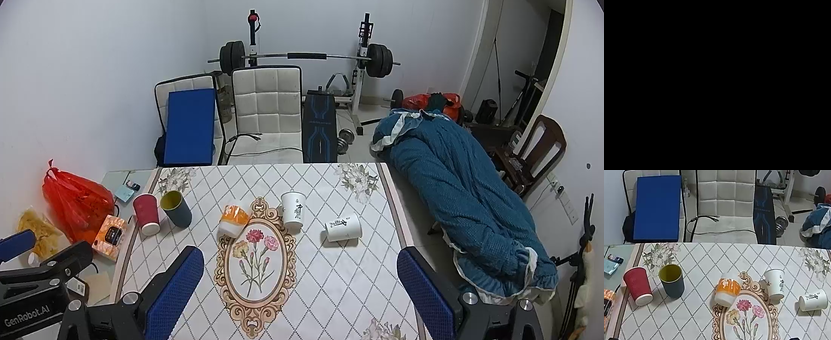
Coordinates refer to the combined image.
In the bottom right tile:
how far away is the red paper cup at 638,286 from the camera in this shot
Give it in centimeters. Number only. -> 61.4
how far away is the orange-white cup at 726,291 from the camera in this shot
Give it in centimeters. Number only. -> 58.9
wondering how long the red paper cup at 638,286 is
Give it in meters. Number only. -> 0.131
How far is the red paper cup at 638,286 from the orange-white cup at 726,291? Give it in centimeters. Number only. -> 28.6
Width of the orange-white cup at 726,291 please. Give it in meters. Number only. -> 0.071
